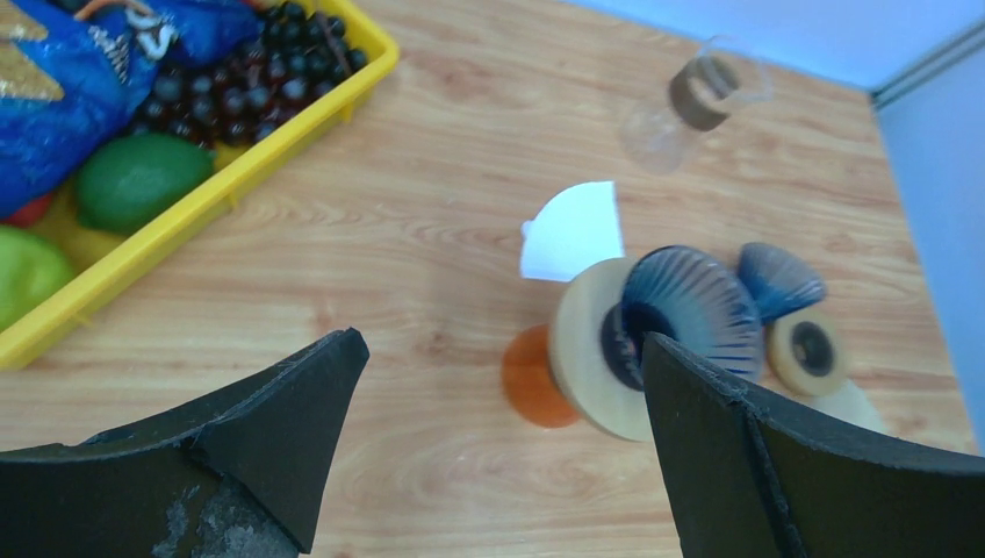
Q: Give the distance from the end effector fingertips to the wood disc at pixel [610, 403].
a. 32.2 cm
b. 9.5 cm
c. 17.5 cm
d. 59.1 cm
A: c.
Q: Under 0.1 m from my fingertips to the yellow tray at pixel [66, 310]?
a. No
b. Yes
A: a.
